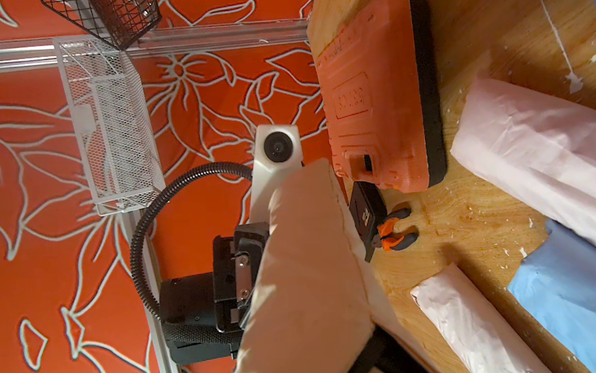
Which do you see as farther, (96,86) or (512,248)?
(96,86)

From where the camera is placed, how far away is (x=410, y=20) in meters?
0.34

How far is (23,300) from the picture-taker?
69.9 cm

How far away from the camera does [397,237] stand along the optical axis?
0.53 m

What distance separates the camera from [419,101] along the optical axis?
1.130 ft

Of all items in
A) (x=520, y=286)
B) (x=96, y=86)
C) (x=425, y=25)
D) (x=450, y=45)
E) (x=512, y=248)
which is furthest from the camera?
(x=96, y=86)

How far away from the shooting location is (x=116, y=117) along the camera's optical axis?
68.8cm

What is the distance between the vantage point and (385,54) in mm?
351

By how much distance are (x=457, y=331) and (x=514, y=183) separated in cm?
17.2

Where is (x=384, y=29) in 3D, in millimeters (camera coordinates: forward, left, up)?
(348, -89, 146)

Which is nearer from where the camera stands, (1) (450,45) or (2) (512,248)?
(2) (512,248)

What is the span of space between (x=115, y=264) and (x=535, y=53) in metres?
0.75

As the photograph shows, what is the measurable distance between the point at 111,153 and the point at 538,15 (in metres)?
0.68

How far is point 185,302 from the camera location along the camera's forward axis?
0.33m

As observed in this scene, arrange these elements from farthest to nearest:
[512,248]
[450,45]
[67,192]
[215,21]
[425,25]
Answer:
[215,21]
[67,192]
[425,25]
[450,45]
[512,248]

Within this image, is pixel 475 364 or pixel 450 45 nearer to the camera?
pixel 475 364

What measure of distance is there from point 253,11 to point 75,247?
0.55 metres

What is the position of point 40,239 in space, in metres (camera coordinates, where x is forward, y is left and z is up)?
(0.719, 0.456, -0.096)

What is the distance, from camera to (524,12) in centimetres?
23.7

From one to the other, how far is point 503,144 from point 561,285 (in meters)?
0.09

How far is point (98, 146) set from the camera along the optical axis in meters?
0.60

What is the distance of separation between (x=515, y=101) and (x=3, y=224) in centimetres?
83.6

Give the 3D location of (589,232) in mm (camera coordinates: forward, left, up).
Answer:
(173, -170, -25)
